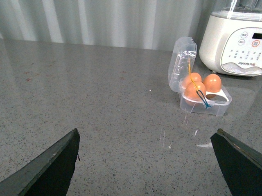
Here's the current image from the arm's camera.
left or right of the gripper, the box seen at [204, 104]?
Right
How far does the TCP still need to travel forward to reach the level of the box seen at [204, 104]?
0.197 meters
